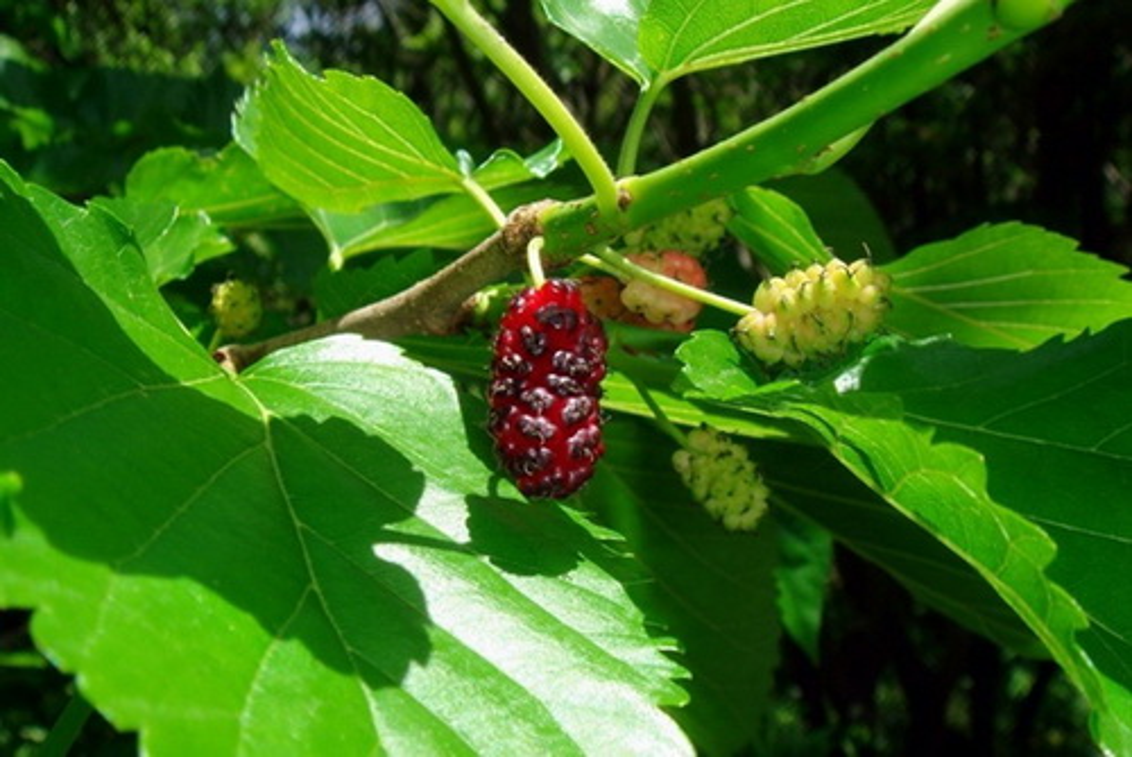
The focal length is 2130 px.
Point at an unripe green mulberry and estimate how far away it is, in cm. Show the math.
Pixel: (813, 311)
Edge pixels: (739, 341), (888, 284)
Apparent span = sqrt((888 - 739)**2 + (341 - 284)**2) = 160 px
Actual span ~ 1.8 cm
Depth = focal length * actual span / apparent span = 2130 * 1.8 / 160 = 24.0 cm
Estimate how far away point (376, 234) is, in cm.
33.3
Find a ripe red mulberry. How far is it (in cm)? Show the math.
Pixel: (549, 390)
Edge pixels: (546, 497), (551, 279)
Apparent span = sqrt((551 - 546)**2 + (497 - 279)**2) = 218 px
Actual span ~ 2.4 cm
Depth = focal length * actual span / apparent span = 2130 * 2.4 / 218 = 23.4 cm
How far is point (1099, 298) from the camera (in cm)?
29.3
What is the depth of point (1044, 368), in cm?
24.6
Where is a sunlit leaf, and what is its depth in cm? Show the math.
Pixel: (340, 139)
Edge pixels: (241, 105), (460, 180)
Apparent span = sqrt((460 - 241)**2 + (180 - 105)**2) = 231 px
Actual span ~ 2.9 cm
Depth = focal length * actual span / apparent span = 2130 * 2.9 / 231 = 26.7 cm
